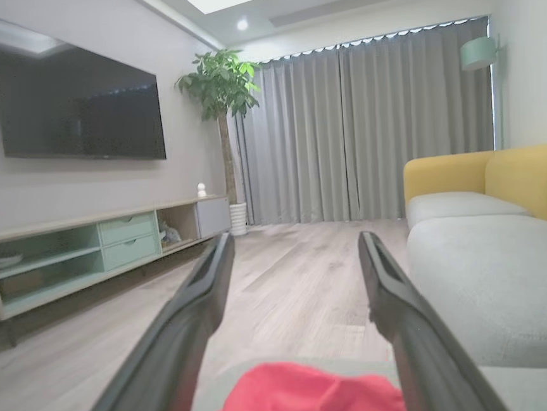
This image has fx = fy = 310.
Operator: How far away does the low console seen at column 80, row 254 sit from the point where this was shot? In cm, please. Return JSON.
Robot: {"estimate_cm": 175.2}
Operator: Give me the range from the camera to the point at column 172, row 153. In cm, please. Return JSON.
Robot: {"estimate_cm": 302.8}
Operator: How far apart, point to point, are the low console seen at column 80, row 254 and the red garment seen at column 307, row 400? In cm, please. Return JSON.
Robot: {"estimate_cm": 187.5}
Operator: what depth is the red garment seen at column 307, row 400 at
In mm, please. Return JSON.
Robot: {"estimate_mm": 235}
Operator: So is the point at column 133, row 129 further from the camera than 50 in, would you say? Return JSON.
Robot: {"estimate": true}
